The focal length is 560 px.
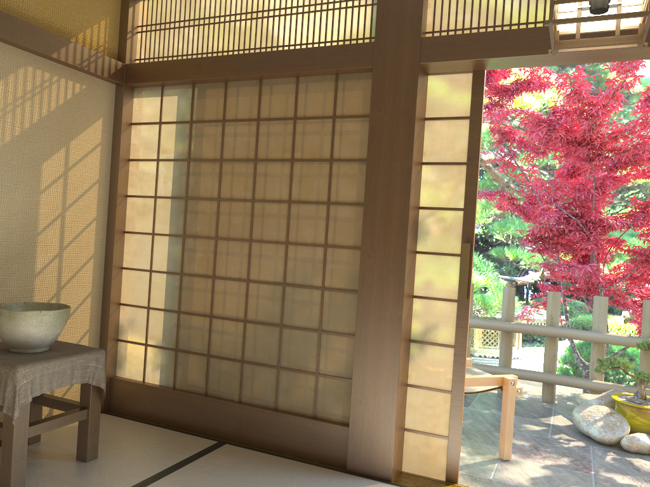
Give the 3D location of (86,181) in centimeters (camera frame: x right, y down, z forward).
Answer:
(-155, -41, 366)

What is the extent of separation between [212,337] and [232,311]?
22cm

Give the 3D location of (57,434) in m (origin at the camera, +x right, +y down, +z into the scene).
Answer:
(-1.59, 1.13, 3.34)

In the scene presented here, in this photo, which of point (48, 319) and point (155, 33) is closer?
point (48, 319)

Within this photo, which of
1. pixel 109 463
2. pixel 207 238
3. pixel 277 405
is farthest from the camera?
pixel 207 238

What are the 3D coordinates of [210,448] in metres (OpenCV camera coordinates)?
(-0.67, 1.19, 3.27)

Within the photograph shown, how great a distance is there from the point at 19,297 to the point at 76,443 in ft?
2.97

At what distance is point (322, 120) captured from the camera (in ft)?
10.8

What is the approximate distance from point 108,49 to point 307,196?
5.71ft

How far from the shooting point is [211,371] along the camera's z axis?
3.58 metres

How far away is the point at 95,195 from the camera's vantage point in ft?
12.3

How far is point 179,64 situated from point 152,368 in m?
2.01

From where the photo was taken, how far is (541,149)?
16.8 feet

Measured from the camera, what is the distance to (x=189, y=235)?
3666 mm

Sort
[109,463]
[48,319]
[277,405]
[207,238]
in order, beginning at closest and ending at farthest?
[48,319] → [109,463] → [277,405] → [207,238]

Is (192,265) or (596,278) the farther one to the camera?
(596,278)

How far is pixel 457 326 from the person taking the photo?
3048 mm

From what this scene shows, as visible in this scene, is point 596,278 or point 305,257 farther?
point 596,278

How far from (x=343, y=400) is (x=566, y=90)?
130 inches

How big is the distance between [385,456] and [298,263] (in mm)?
1175

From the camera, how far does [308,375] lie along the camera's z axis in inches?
130

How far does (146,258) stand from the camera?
382cm

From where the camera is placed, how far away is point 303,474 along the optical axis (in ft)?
9.86
